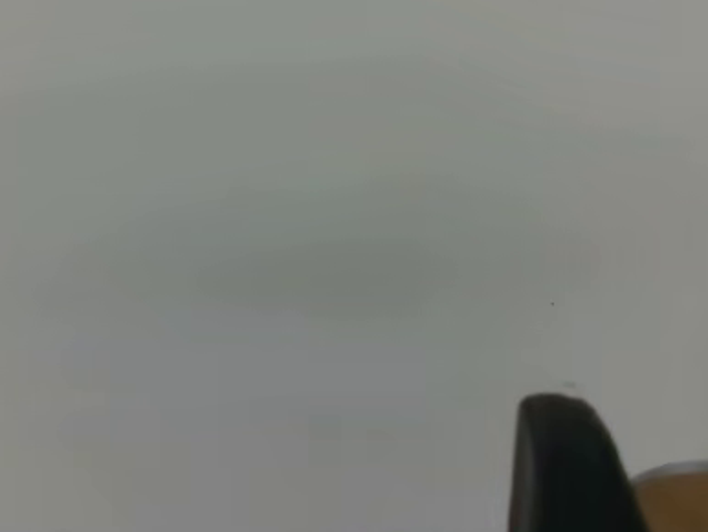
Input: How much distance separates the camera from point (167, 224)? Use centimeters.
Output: Its depth is about 51.6 centimeters.
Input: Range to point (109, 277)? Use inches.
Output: The camera is 20.0 inches from point (109, 277).
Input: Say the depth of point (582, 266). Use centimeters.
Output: Roughly 50.5 centimeters from the viewpoint.
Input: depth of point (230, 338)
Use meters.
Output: 0.495 meters, roughly.
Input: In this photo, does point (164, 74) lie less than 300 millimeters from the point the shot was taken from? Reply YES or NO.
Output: NO
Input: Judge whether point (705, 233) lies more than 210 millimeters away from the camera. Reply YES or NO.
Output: YES
